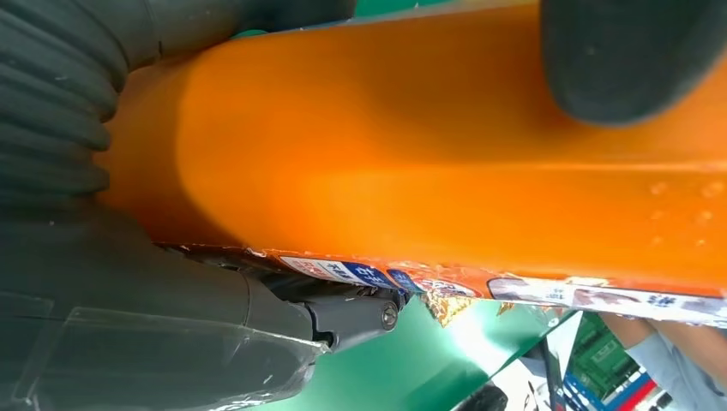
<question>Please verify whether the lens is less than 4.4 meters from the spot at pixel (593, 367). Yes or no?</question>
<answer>Yes</answer>
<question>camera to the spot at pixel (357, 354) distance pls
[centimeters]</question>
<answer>Around 42.0 centimeters</answer>
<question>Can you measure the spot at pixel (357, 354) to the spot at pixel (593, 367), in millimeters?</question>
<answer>Around 2264 millimeters</answer>
